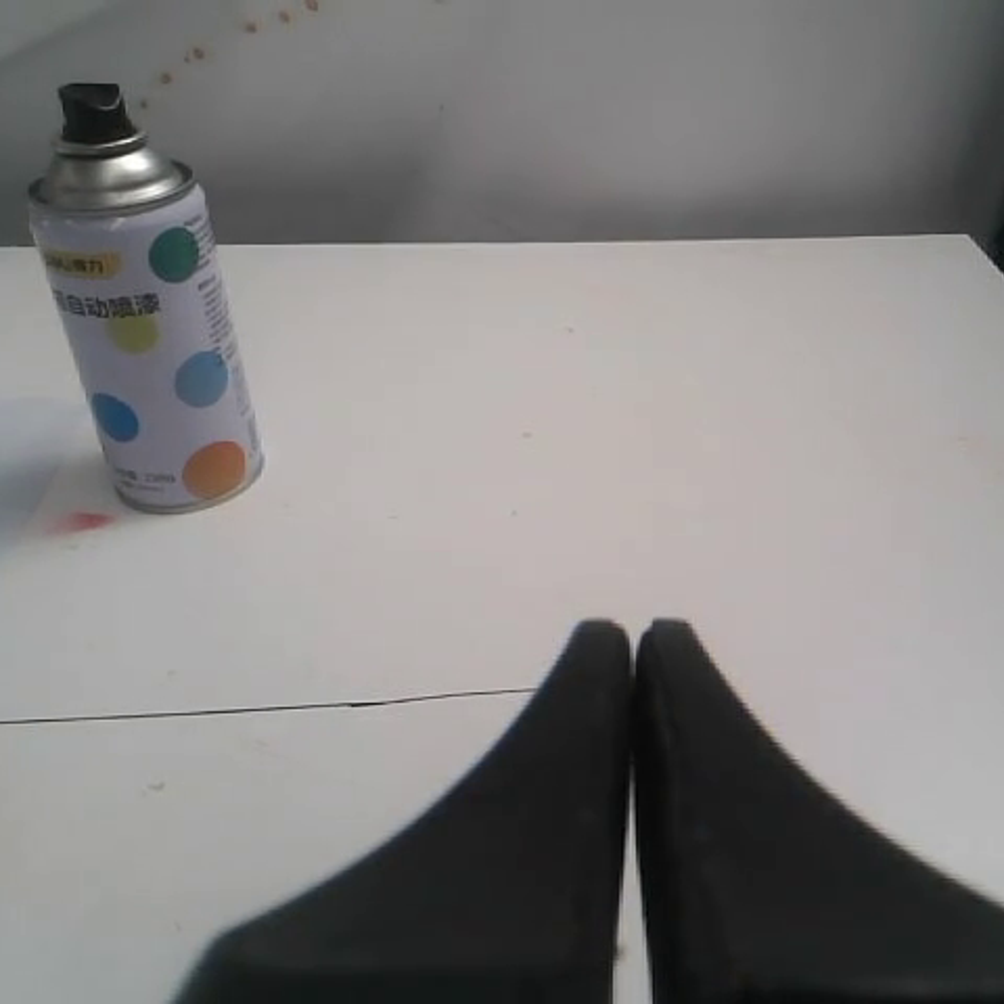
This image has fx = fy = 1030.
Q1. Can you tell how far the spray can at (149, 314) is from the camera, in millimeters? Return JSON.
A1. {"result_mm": 388}

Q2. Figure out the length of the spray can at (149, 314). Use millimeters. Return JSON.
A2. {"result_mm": 171}

